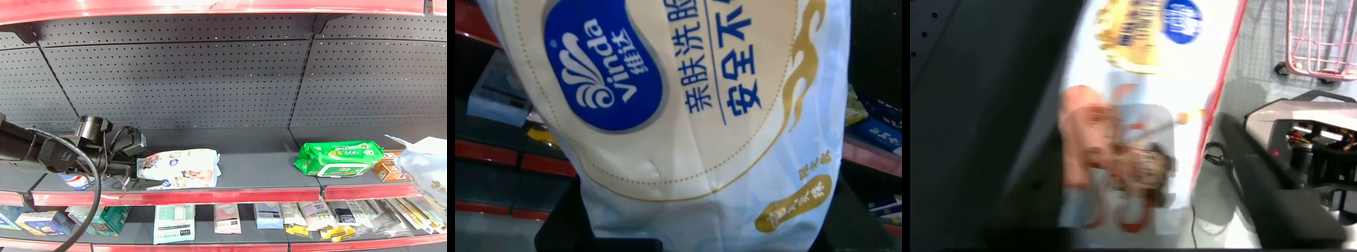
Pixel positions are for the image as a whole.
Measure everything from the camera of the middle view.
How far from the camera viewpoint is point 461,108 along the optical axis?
2.011 ft

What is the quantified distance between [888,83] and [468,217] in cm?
143.8

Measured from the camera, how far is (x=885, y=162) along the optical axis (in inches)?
25.10

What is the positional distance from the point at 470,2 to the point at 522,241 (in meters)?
0.929

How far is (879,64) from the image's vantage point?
0.774m

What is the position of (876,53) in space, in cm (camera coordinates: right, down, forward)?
(54.7, -20.1, 74.1)

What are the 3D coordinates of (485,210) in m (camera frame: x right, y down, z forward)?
(-0.633, 0.277, 0.884)

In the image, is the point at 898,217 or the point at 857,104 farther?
the point at 898,217

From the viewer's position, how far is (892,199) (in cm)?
109.3

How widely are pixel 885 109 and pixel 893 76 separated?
30.2 centimetres

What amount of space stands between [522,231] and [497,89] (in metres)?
0.595

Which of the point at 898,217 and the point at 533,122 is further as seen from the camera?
the point at 898,217

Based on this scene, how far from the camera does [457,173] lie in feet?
2.843

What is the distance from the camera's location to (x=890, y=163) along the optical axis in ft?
2.105

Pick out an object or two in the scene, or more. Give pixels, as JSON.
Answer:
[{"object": "blue-and-white pack", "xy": [686, 95]}]

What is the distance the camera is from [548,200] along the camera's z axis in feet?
3.200

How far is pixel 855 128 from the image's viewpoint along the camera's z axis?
56.8cm

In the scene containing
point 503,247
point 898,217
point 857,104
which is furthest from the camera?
point 898,217
